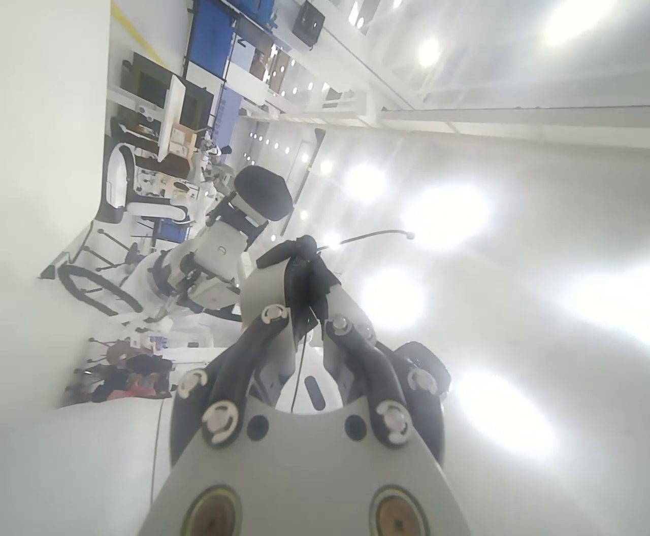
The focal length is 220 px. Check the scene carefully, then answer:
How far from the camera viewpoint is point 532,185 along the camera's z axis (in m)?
3.15

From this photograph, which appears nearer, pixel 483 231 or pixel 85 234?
pixel 85 234

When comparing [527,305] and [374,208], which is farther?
[374,208]

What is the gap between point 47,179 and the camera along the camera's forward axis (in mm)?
361

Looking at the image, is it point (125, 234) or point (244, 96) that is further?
point (244, 96)

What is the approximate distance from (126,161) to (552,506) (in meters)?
5.52

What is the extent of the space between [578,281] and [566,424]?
1.60m

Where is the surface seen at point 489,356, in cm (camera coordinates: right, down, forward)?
(240.2, 122.6, 307.2)

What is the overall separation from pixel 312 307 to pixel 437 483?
8.2 cm

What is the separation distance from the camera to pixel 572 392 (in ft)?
8.18

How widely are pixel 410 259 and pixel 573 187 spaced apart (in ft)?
7.07

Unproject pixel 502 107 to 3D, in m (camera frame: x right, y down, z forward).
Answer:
(3.059, -2.552, 3.651)

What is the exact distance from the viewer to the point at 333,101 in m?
5.63

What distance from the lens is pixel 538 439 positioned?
2.60 m

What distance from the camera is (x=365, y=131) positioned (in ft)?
17.68

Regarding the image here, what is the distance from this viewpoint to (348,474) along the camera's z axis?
0.05 metres

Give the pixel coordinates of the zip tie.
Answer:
[372, 234]

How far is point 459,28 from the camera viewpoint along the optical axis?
158.69 inches
